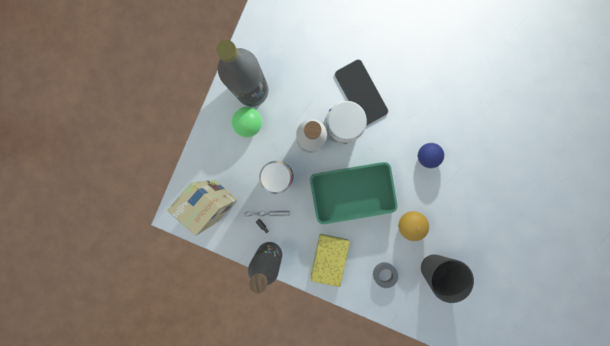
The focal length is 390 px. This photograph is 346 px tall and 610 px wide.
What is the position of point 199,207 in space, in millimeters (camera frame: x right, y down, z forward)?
(-189, 61, 698)

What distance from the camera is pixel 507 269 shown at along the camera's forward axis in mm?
896

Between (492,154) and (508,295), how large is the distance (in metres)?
0.33

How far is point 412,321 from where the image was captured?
896 millimetres

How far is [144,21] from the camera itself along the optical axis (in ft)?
5.99

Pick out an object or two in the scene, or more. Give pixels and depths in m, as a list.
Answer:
- bottle [264, 266]: 0.719 m
- ball [246, 122]: 0.823 m
- can [276, 177]: 0.769 m

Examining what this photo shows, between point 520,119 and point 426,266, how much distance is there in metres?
0.40

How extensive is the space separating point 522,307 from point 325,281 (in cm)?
46.0

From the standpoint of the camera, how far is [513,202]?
2.935 ft

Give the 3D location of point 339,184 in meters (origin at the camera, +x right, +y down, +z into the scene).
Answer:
(0.079, 0.027, 0.889)

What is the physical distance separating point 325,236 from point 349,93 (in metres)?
0.33

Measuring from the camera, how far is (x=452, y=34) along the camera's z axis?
890 millimetres

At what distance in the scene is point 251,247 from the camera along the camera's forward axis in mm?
892

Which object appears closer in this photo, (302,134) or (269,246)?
(302,134)

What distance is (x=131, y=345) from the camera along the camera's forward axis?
1840 millimetres

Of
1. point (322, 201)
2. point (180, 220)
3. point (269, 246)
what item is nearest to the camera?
point (180, 220)

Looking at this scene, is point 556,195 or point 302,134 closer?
point 302,134

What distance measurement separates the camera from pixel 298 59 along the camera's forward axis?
888 millimetres
